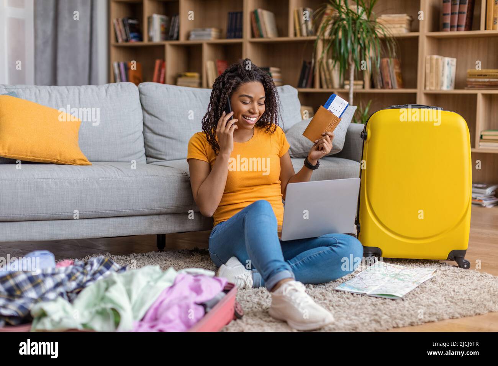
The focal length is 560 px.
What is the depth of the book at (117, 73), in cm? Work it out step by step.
Edge pixels: (115, 61), (117, 82)
Actual size ≈ 17.6 cm
Size in the image = √((117 - 115)² + (82 - 61)²) = 21 px
Distance = focal length × actual size / size in the image = 560 × 17.6 / 21 = 469.3 cm
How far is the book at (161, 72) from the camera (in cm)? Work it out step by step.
Edge pixels: (164, 60), (160, 83)
Actual size ≈ 19.3 cm
Size in the image = √((164 - 160)² + (83 - 60)²) = 23 px
Distance = focal length × actual size / size in the image = 560 × 19.3 / 23 = 469.9 cm
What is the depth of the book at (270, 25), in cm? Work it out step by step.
Edge pixels: (266, 10), (272, 38)
Actual size ≈ 21.7 cm
Size in the image = √((272 - 266)² + (38 - 10)²) = 29 px
Distance = focal length × actual size / size in the image = 560 × 21.7 / 29 = 419.0 cm
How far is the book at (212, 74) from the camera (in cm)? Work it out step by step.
Edge pixels: (208, 60), (211, 88)
Actual size ≈ 22.5 cm
Size in the image = √((211 - 208)² + (88 - 60)²) = 28 px
Distance = focal length × actual size / size in the image = 560 × 22.5 / 28 = 450.0 cm
